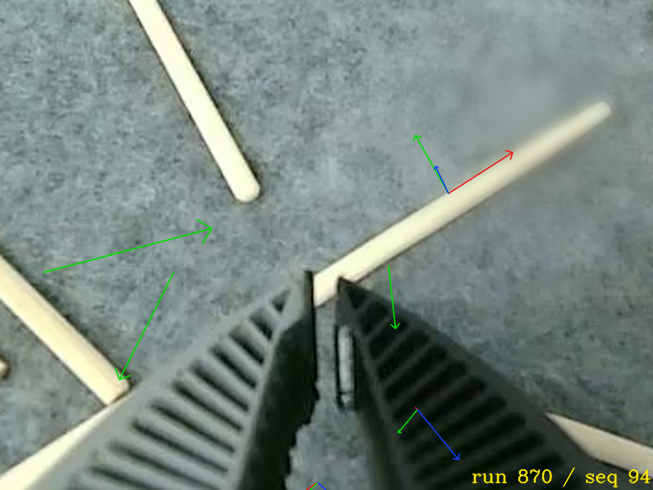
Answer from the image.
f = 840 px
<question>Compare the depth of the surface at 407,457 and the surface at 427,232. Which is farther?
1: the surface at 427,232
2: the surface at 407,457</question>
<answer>1</answer>
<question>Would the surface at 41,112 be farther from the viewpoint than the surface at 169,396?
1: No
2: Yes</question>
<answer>2</answer>
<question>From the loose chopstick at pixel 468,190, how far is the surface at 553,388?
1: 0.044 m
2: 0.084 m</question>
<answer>1</answer>
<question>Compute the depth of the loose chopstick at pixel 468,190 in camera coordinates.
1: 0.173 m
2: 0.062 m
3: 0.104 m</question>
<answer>1</answer>
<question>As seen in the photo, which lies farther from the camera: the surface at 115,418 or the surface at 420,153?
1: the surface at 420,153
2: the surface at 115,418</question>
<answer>1</answer>
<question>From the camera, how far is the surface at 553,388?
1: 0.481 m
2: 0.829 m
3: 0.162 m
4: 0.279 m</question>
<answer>3</answer>
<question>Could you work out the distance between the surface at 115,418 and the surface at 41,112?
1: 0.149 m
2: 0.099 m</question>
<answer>2</answer>
